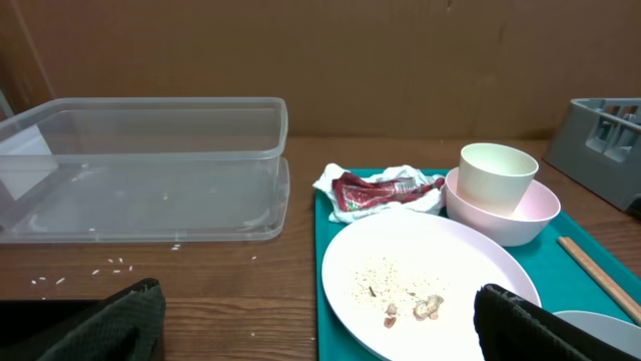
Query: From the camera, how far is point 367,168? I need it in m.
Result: 0.511 m
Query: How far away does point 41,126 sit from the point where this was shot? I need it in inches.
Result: 16.0 in
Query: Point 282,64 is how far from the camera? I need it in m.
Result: 0.547 m
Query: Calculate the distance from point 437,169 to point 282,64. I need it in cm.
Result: 30.6 cm
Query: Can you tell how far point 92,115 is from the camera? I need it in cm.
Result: 45.8 cm
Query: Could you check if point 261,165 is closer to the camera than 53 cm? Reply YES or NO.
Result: YES
